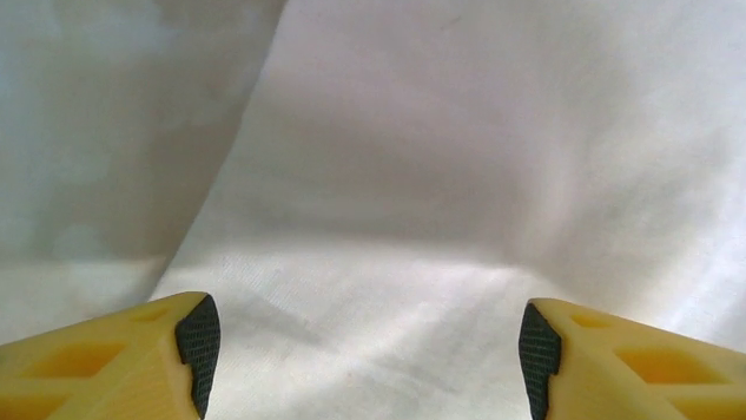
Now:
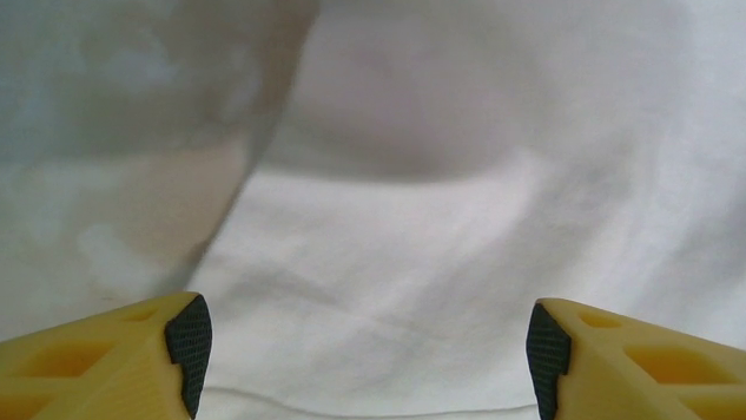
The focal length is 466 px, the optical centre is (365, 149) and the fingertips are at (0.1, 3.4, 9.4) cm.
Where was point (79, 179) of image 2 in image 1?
[55, 170]
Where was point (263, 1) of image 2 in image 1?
out of view
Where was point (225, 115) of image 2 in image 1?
[234, 93]
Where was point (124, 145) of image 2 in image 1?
[108, 129]
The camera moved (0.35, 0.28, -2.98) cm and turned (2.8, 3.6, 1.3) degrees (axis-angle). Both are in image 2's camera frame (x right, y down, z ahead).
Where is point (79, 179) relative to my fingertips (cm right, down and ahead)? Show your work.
Match in image 1: (55, 170)
Lens distortion: small
Corrected for the turn = (55, 170) rotated by (-2.8, -3.6, -1.3) degrees = (10, 202)
Shift in x = 10 - 79 = -69 px
Pixels from centre = 10 - 365 = -355 px
Depth = (focal length * move right - pixels from centre * move ahead) / shift = (466 * 0.35 - (-355) * (-2.98)) / (-69) = (163.1 - 1057.9) / (-69) = -894.8 / (-69) = 13.0 cm
Right of the camera = (x - centre x) * depth / focal length = (79 - 365) * 13.0 / 466 = -8.0 cm
Down from the camera = (y - centre y) * depth / focal length = (179 - 149) * 13.0 / 466 = 0.8 cm
Offset = (right, down, depth) - fingertips = (-8.0, 0.8, 13.0) - (0.1, 3.4, 9.4) = (-8.1, -2.6, 3.6) cm
Between the fingers? no
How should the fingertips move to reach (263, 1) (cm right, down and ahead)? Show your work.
Match in image 1: out of view, so can't triangulate
Depth ~ 13.1 cm
Right of the camera = (x - centre x) * depth / focal length = (263 - 365) * 13.1 / 466 = -2.9 cm
Down from the camera = (y - centre y) * depth / focal length = (1 - 149) * 13.1 / 466 = -4.2 cm
Offset = (right, down, depth) - fingertips = (-2.9, -4.2, 13.1) - (0.1, 3.4, 9.4) = (-3.0, -7.6, 3.7) cm
Between the fingers? no
